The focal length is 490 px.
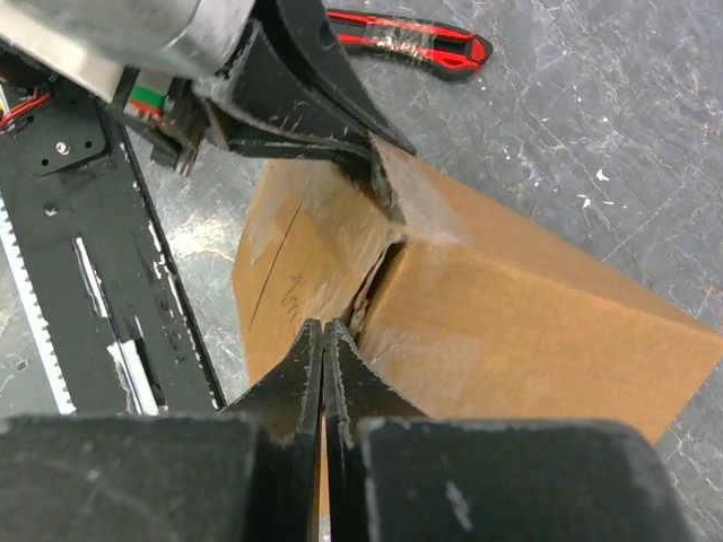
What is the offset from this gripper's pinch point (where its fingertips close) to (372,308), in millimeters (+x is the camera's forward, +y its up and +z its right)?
(-3, 6, 15)

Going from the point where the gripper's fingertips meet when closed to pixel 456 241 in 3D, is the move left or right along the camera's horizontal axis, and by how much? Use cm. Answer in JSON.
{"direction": "right", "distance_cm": 4.0}

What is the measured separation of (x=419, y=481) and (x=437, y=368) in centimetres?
13.1

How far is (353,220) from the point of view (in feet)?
0.547

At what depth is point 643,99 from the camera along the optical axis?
0.409m

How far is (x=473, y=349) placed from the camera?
162 millimetres

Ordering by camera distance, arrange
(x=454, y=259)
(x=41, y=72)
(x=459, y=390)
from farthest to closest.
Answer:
(x=41, y=72)
(x=459, y=390)
(x=454, y=259)

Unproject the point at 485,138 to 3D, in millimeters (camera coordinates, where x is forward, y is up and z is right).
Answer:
(406, 108, 100)

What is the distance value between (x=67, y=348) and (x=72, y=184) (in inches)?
5.45

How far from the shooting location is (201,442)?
0.108ft

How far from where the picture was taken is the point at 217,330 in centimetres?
39.6

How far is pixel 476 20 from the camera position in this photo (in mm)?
411

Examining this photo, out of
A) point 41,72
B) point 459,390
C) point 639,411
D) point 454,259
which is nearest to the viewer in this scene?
point 454,259

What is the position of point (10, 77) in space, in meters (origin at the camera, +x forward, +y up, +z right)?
(0.368, 0.155, -0.280)

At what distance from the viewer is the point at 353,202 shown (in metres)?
0.172

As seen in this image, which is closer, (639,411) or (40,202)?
(639,411)

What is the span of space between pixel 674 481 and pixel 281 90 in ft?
1.397

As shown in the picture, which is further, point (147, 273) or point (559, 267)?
point (147, 273)

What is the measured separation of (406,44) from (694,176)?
0.831 ft

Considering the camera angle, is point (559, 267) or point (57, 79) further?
point (57, 79)

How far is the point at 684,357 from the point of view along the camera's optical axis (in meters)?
0.204

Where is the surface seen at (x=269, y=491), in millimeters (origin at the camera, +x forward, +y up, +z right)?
(45, -21, -9)

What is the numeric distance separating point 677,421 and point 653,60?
0.951 ft

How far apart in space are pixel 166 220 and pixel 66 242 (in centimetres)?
8.7

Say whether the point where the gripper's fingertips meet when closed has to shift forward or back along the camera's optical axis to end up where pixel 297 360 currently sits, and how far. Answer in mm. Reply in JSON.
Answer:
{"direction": "back", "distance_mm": 43}

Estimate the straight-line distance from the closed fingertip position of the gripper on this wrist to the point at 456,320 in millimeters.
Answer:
42

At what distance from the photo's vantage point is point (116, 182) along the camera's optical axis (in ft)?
1.311
